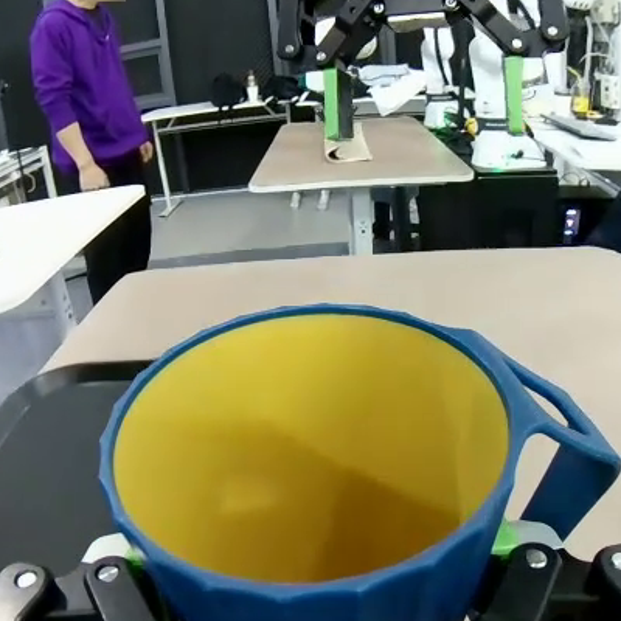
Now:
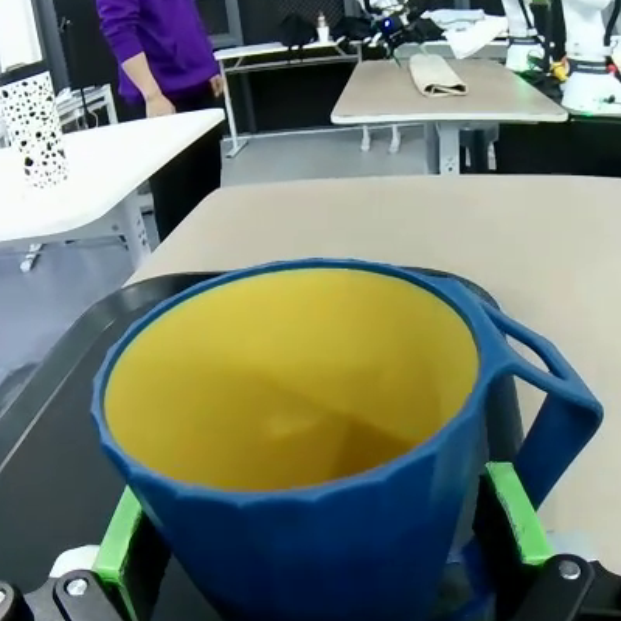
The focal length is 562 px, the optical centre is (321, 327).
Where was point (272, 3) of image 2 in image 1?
[204, 63]
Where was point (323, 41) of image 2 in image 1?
[253, 100]
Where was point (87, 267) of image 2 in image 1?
[26, 330]
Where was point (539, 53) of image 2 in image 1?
[455, 109]
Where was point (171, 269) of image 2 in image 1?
[84, 357]
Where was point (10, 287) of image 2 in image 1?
out of view
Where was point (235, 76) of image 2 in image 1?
[168, 136]
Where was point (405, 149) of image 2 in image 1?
[333, 206]
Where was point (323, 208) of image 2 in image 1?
[214, 294]
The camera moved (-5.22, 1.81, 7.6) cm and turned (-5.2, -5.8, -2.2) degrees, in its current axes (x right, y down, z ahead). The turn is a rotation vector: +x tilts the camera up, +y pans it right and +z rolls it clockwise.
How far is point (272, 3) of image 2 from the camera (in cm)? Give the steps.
Match in image 1: (204, 63)
Lens distortion: too large to triangulate
Depth: about 379.4 cm
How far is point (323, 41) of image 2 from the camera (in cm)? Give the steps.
Match in image 1: (253, 100)
Lens distortion: too large to triangulate
Depth: about 342.9 cm
